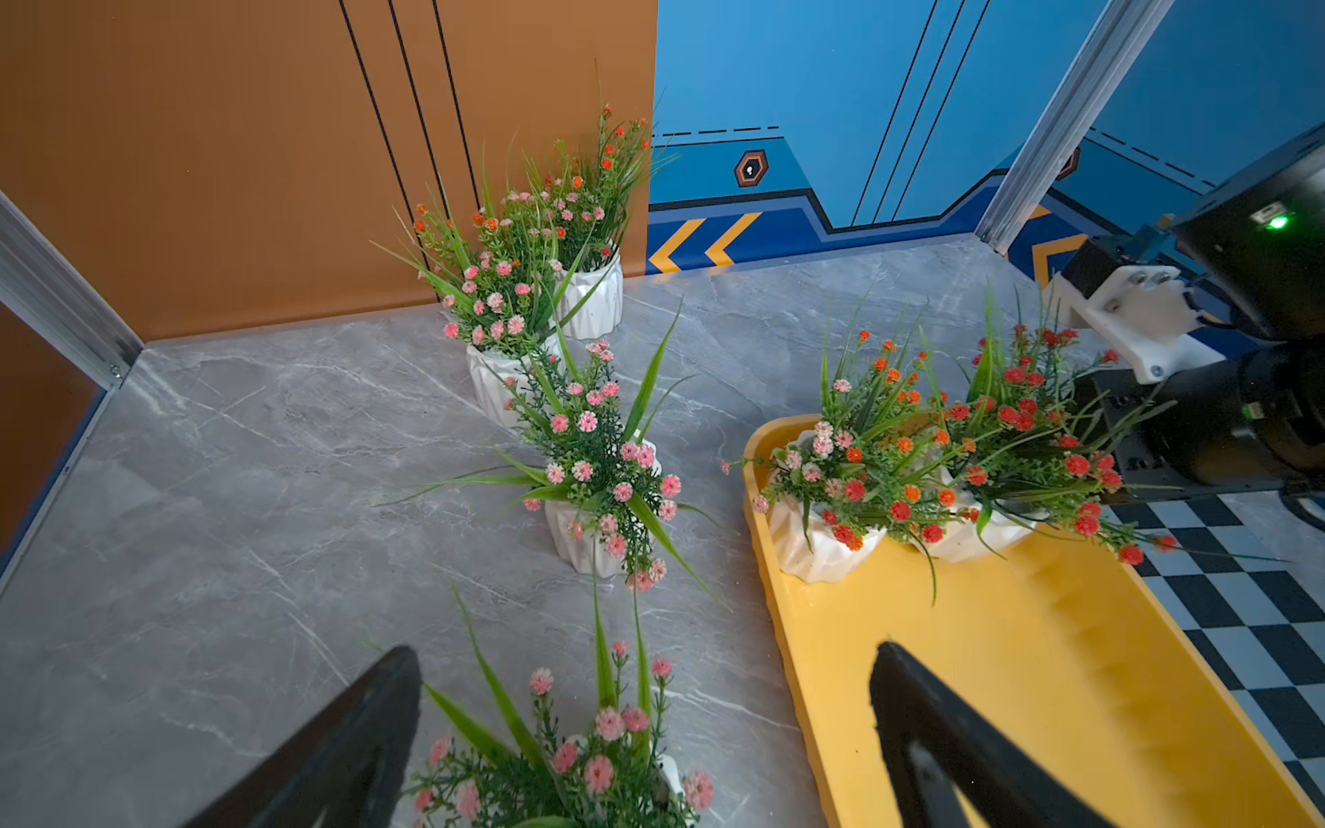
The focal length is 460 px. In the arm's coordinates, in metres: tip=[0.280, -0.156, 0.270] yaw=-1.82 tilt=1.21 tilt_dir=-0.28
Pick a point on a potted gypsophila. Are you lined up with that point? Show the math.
Potted gypsophila: at (595, 780)
Going straight down, the gripper lands at: (626, 758)
Offset right in the picture ≈ -0.011 m
Offset up in the picture ≈ -0.007 m
Picture right, in the arm's axes = (cos(yaw), sin(yaw)) = (cos(-1.82), sin(-1.82)) = (-0.247, -0.969)
Picture up, in the arm's axes = (-sin(yaw), cos(yaw)) = (0.969, -0.247)
Move = offset right × picture right + offset up × picture up = -0.011 × (-0.247, -0.969) + (-0.007) × (0.969, -0.247) = (-0.004, 0.012) m
New position = tip + move = (0.280, -0.156) + (-0.004, 0.012) = (0.276, -0.144) m
Distance to move = √((-0.004)² + 0.012²) = 0.013 m
Lined up (within 0.02 m)? 0.013 < 0.02, so yes
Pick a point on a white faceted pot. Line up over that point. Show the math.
White faceted pot: at (494, 366)
Going straight down, the gripper lands at: (626, 758)
Offset right in the picture ≈ -0.118 m
Offset up in the picture ≈ 0.268 m
Picture right, in the arm's axes = (cos(yaw), sin(yaw)) = (cos(-1.82), sin(-1.82)) = (-0.247, -0.969)
Picture up, in the arm's axes = (-sin(yaw), cos(yaw)) = (0.969, -0.247)
Move = offset right × picture right + offset up × picture up = -0.118 × (-0.247, -0.969) + 0.268 × (0.969, -0.247) = (0.289, 0.048) m
New position = tip + move = (0.280, -0.156) + (0.289, 0.048) = (0.569, -0.108) m
Distance to move = √(0.289² + 0.048²) = 0.293 m
Lined up before moving (within 0.02 m)? 0.293 ≥ 0.02, so no
